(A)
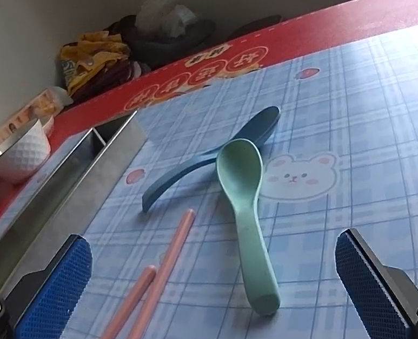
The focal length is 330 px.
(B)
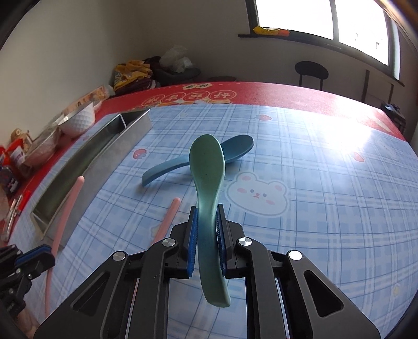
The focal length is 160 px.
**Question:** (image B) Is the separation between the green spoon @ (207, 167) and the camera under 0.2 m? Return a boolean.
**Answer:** true

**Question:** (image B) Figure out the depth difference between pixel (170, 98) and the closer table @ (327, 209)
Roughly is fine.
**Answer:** Close to 0.29 m.

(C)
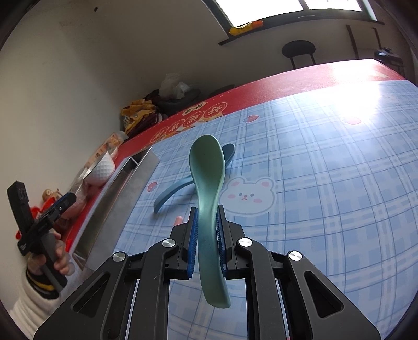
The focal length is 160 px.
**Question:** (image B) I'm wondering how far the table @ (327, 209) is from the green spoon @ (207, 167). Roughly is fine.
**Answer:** It's about 0.13 m.

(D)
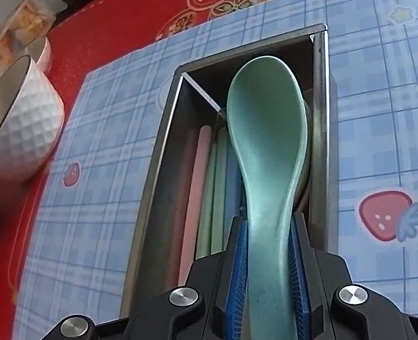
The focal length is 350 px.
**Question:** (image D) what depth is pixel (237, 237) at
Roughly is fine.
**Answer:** The camera is 0.11 m from pixel (237, 237).

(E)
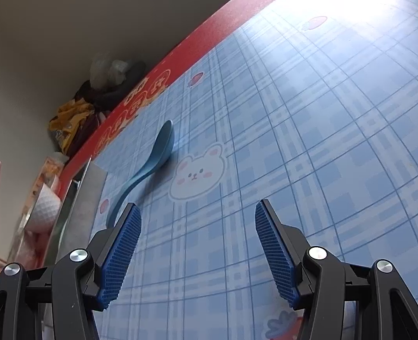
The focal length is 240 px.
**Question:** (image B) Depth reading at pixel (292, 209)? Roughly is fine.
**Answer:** Close to 0.14 m.

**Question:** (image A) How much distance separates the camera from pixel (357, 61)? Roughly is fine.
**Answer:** It's 0.32 m away.

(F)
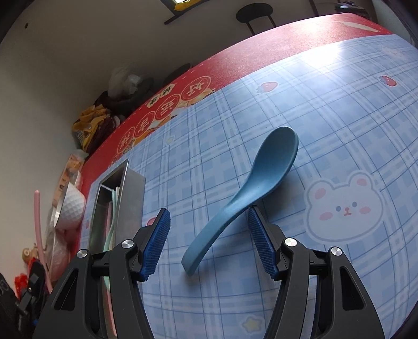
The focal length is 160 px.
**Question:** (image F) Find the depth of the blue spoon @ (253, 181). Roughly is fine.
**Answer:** Roughly 0.12 m.

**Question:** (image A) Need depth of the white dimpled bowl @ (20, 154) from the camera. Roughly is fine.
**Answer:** The camera is 0.54 m from the white dimpled bowl @ (20, 154).

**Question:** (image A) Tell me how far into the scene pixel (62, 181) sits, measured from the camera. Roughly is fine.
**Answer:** Estimated at 0.40 m.

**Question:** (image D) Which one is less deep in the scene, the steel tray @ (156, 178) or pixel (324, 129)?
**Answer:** Looks like pixel (324, 129).

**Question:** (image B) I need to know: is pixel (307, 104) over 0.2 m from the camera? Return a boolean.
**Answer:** true

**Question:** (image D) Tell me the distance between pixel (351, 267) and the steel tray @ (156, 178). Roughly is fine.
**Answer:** Estimated: 0.10 m.

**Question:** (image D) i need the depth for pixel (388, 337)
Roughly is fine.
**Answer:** That's 0.06 m.

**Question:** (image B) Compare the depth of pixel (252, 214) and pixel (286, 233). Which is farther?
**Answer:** That would be pixel (252, 214).

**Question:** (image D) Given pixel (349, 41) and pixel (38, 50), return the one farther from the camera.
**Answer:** It's pixel (38, 50).

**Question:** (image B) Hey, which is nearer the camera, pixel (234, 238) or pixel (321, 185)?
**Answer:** Pixel (234, 238) sits closer.

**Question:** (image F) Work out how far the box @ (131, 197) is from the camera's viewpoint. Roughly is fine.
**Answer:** 0.19 m or so.

